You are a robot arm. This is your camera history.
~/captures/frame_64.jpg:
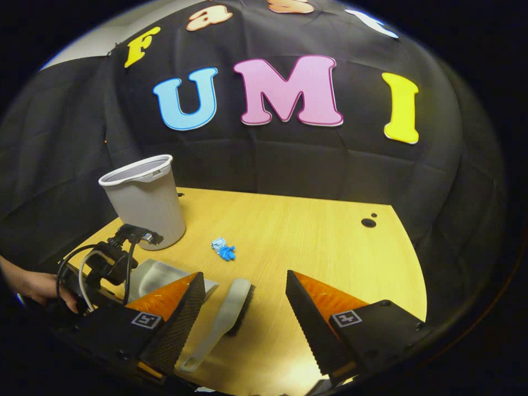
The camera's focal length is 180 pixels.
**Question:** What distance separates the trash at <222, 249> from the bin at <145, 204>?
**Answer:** 9.1 inches

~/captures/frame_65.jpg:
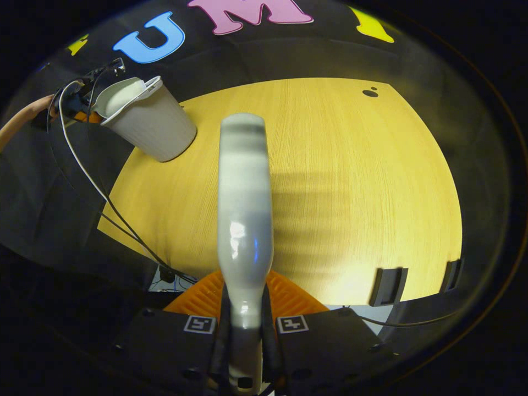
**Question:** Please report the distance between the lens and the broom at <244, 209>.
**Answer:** 3.9 inches

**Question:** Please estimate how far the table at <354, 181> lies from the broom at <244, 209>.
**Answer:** 10.7 inches

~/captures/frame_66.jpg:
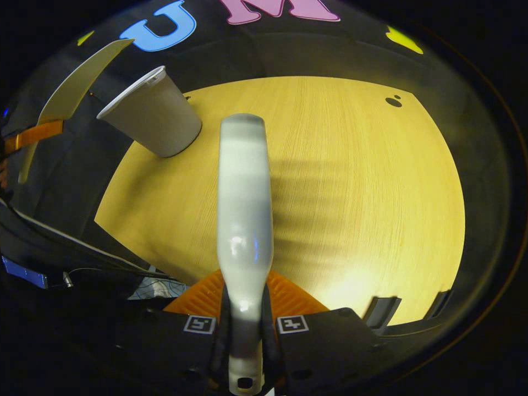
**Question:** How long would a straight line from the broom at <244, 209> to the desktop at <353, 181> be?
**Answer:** 10.2 inches

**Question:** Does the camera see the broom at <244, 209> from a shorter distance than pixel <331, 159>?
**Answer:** Yes

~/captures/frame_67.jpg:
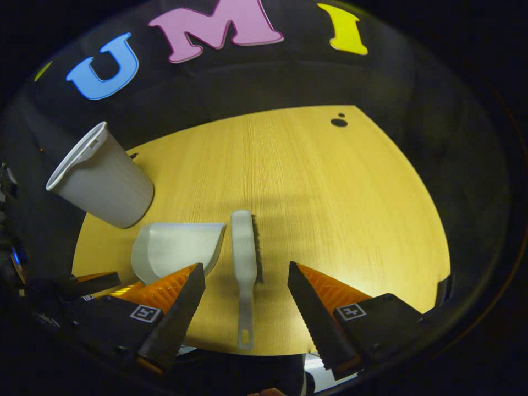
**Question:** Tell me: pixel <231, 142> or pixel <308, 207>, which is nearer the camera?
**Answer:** Pixel <308, 207>

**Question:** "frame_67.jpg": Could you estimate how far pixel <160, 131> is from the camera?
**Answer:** 23.1 inches

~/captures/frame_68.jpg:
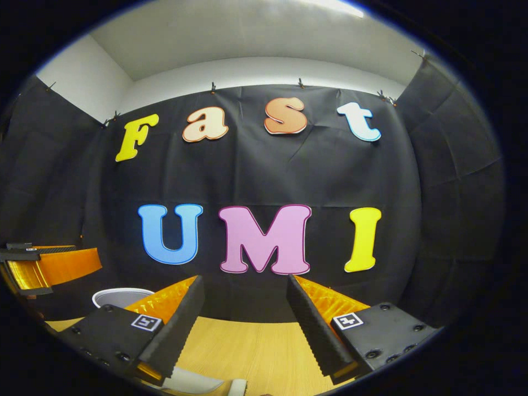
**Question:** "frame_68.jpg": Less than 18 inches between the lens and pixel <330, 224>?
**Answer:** No

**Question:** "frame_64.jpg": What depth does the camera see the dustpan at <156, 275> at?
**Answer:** 12.8 inches

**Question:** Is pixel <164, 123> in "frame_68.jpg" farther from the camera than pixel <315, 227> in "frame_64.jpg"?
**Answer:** Yes

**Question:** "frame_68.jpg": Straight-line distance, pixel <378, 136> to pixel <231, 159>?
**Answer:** 26.9 inches

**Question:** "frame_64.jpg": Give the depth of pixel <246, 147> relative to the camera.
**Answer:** 25.0 inches

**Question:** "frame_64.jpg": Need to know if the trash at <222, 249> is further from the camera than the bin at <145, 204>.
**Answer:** Yes

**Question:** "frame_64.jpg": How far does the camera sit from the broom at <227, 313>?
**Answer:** 9.2 inches

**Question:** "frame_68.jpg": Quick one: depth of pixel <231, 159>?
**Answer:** 25.7 inches

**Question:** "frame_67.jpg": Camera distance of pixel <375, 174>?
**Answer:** 13.3 inches

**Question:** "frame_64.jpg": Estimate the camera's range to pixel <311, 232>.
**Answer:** 19.2 inches

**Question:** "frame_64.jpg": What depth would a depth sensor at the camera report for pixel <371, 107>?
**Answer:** 16.7 inches

